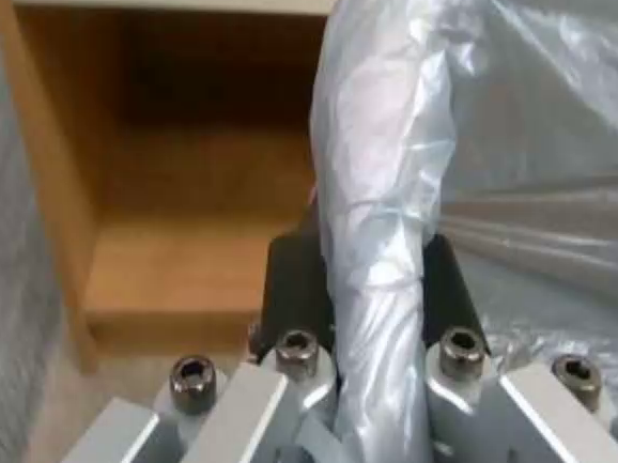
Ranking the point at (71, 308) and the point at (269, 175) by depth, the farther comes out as the point at (269, 175).
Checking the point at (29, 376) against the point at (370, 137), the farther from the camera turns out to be the point at (29, 376).
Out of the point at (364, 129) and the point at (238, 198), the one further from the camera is the point at (238, 198).
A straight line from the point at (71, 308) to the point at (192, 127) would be 209 mm long.
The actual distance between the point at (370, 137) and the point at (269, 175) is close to 431 mm.
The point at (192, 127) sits 566 mm from the camera.
